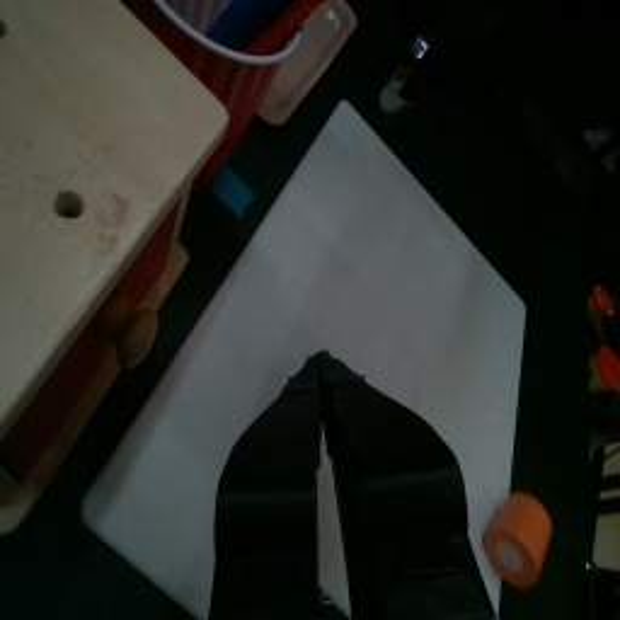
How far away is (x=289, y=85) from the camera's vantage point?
0.358 meters

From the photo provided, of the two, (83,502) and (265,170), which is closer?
(83,502)

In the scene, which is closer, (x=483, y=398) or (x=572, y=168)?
(x=483, y=398)

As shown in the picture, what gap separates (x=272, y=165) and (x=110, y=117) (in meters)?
0.188

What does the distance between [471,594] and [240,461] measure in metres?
0.047

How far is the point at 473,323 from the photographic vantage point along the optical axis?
0.375 metres

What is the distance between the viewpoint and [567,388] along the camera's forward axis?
41.6 cm

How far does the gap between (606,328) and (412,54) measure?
0.691 meters

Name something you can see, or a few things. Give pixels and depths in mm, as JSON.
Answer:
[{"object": "orange stub", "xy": [517, 538], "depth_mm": 274}]

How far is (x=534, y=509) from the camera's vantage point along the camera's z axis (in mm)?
293

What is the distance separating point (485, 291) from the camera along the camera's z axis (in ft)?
1.312

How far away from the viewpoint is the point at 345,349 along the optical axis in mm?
293

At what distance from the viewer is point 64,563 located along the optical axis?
179mm

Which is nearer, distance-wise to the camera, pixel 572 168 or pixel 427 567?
pixel 427 567

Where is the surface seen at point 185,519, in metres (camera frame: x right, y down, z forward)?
(-0.065, 0.085, 0.207)

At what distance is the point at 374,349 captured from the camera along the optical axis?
30.6 cm

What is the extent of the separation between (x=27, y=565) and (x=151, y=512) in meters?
0.054

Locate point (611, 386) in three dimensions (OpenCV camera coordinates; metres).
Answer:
(0.546, 0.097, 0.661)
